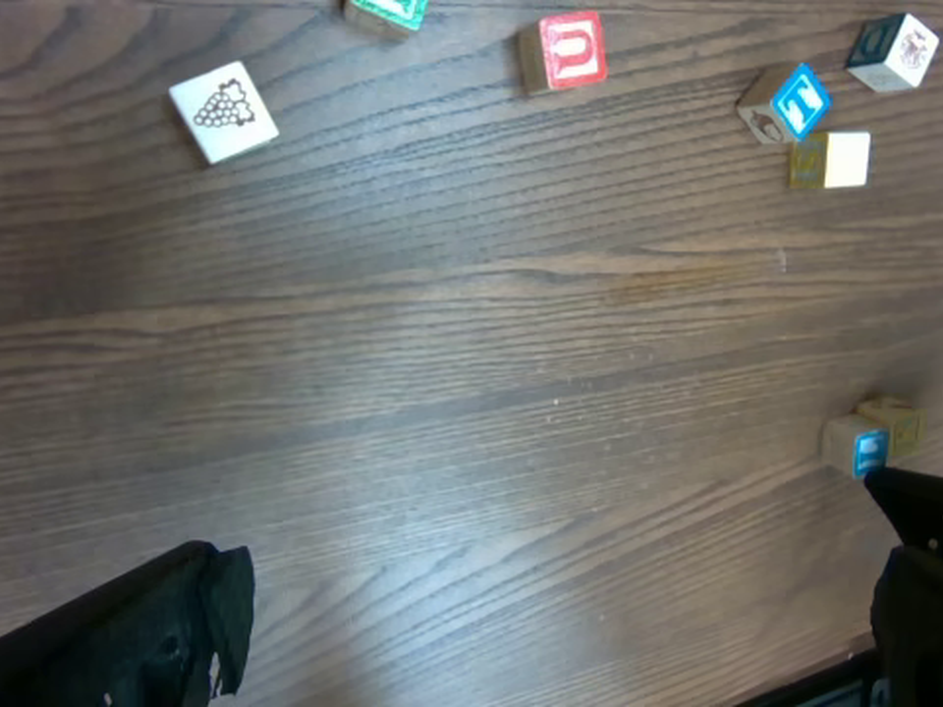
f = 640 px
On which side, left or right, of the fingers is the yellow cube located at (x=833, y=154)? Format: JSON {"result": "right"}
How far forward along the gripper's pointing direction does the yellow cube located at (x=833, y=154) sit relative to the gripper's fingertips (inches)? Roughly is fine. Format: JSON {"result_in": 12}
